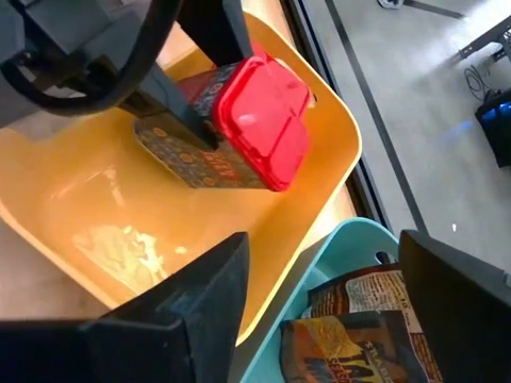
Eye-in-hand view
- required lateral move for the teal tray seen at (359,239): Right.
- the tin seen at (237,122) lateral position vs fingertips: Left by 3.6cm.
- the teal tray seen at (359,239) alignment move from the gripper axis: Right by 4.0cm; down by 6.8cm.
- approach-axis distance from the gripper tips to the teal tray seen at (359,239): 13.1cm.
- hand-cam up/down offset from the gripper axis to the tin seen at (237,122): Up by 2.8cm.
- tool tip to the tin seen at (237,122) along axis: 6.9cm.
